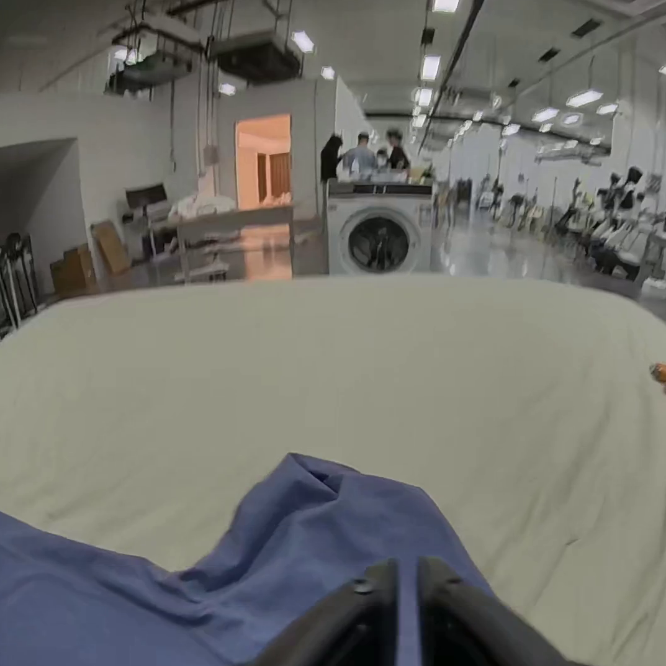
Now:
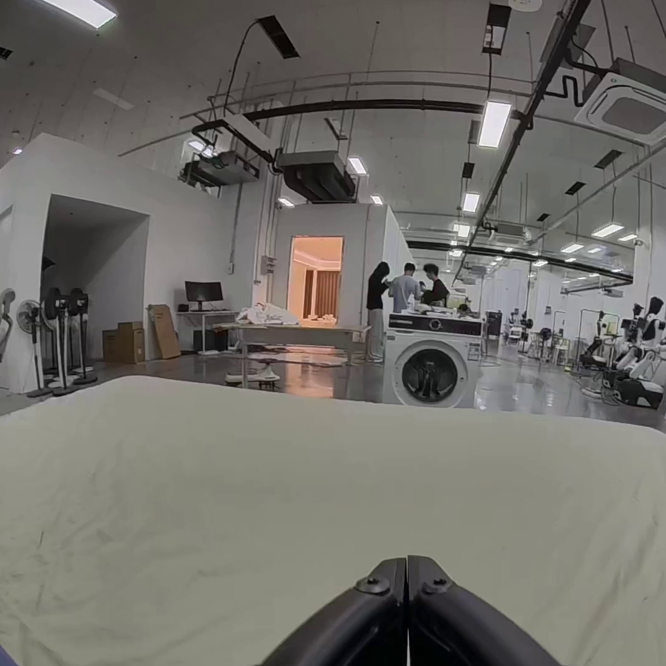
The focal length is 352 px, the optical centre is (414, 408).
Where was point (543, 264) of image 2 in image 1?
[515, 131]
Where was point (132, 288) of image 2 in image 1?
[71, 214]
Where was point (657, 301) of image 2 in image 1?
[636, 172]
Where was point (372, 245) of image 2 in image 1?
[323, 119]
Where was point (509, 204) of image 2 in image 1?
[475, 70]
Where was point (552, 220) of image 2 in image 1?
[524, 86]
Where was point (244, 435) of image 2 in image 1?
[136, 342]
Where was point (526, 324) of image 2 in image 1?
[497, 191]
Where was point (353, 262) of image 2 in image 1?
[303, 138]
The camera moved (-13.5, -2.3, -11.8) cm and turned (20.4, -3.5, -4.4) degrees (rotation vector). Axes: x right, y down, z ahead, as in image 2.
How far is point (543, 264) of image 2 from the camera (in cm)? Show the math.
Same point in image 1: (515, 131)
Lens distortion: too large to triangulate
Depth ≈ 724.8 cm
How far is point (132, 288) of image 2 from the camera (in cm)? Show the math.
Same point in image 1: (71, 214)
Lens distortion: too large to triangulate
Depth ≈ 422.3 cm
